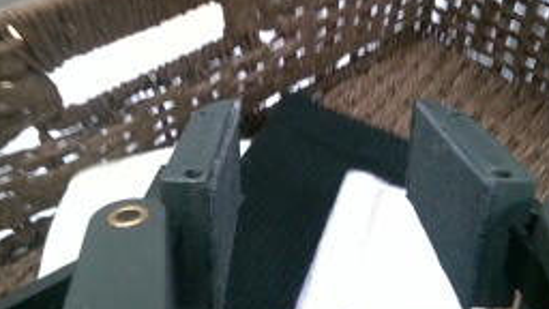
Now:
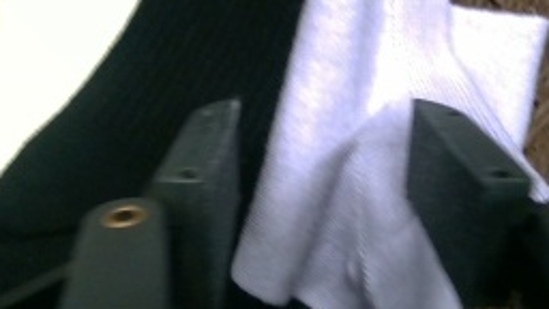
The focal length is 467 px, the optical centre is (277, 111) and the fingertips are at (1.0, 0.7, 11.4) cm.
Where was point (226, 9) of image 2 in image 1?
[279, 198]
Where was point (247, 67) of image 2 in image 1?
[288, 241]
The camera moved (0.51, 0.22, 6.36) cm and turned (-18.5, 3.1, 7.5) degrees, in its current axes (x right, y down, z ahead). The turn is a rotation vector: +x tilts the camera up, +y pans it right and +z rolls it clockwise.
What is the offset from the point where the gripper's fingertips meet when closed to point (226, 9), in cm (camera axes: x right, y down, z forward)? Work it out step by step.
Match in image 1: (279, 198)
Lens distortion: small
Corrected for the turn = (279, 198) rotated by (18.5, -3.1, -7.5) degrees = (255, 47)
Shift in y = 47 - 9 = 38 px
Pixels from centre = 47 - 111 = -64 px
Depth = (focal length · move down - pixels from centre · move ahead) / shift = (467 · 0.22 - (-64) · 6.36) / 38 = (102.74 - (-407.04)) / 38 = 509.78 / 38 = 13.4 cm
Right of the camera = (x - centre x) · depth / focal length = (226 - 277) · 13.4 / 467 = -1.5 cm
Down from the camera = (y - centre y) · depth / focal length = (9 - 111) · 13.4 / 467 = -2.9 cm
Offset = (right, down, depth) - fingertips = (-1.5, -2.9, 13.4) - (1.0, 0.7, 11.4) = (-2.5, -3.6, 2.0) cm
Between the fingers? no
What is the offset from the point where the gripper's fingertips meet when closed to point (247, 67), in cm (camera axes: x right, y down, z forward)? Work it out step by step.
Match in image 1: (288, 241)
Lens distortion: small
Corrected for the turn = (288, 241) rotated by (18.5, -3.1, -7.5) degrees = (269, 87)
Shift in x = 269 - 247 = 22 px
Pixels from centre = 269 - 277 = -8 px
Depth = (focal length · move right - pixels from centre · move ahead) / shift = (467 · 0.51 - (-8) · 6.36) / 22 = (238.17 - (-50.88)) / 22 = 289.05 / 22 = 13.1 cm
Right of the camera = (x - centre x) · depth / focal length = (247 - 277) · 13.1 / 467 = -0.8 cm
Down from the camera = (y - centre y) · depth / focal length = (67 - 111) · 13.1 / 467 = -1.2 cm
Offset = (right, down, depth) - fingertips = (-0.8, -1.2, 13.1) - (1.0, 0.7, 11.4) = (-1.8, -1.9, 1.7) cm
Between the fingers? no
